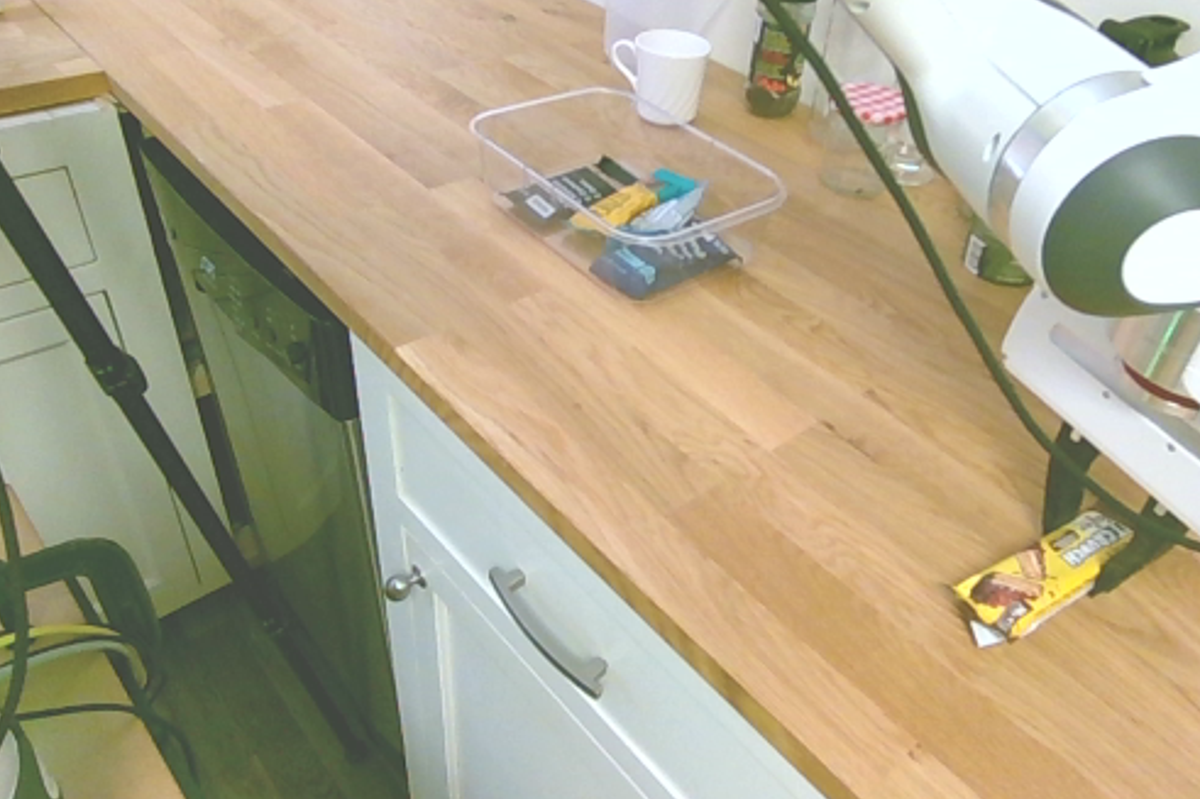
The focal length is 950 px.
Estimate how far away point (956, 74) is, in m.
0.44
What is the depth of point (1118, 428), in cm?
52.2
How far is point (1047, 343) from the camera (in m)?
0.55
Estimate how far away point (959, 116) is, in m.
0.43
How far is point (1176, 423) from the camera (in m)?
0.49
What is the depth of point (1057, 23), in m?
0.43
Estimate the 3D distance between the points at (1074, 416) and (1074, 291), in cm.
18.8
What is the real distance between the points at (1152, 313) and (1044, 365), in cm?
17.9
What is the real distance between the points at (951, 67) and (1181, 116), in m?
0.11
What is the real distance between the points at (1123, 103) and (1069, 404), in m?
0.23
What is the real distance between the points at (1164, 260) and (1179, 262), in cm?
0.7
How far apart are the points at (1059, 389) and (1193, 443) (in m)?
0.08
